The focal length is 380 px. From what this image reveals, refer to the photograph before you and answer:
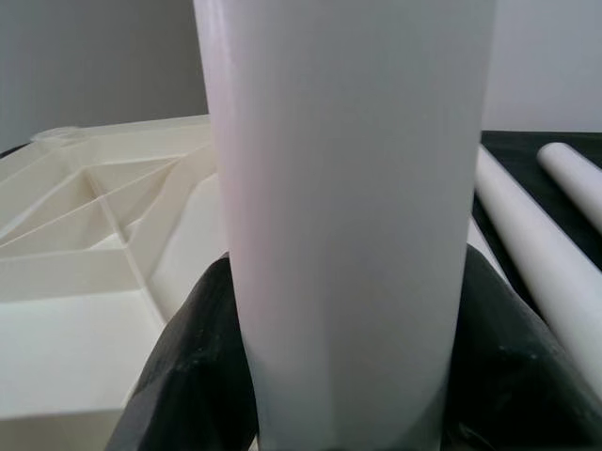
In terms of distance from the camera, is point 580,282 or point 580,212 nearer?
point 580,282

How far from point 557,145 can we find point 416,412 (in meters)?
0.406

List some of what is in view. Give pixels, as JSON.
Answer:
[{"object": "leg", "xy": [349, 188]}]

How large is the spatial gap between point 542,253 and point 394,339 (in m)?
0.200

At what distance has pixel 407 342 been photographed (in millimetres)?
55

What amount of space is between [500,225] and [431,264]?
0.233 m

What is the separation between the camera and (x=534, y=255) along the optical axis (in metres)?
0.216

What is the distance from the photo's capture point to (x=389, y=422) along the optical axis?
5.8 centimetres

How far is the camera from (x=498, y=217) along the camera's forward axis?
264mm

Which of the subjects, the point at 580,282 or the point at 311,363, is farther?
the point at 580,282

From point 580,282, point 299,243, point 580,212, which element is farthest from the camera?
point 580,212

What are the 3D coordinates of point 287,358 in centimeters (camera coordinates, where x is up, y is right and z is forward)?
(-2.1, -0.2, 5.7)

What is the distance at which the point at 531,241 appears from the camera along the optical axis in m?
0.224

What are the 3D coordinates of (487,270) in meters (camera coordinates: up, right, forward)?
(-0.009, 0.032, 0.066)

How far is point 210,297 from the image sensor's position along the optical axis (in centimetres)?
6.5

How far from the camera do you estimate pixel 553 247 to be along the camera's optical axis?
0.212 metres

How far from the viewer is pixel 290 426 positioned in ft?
0.198
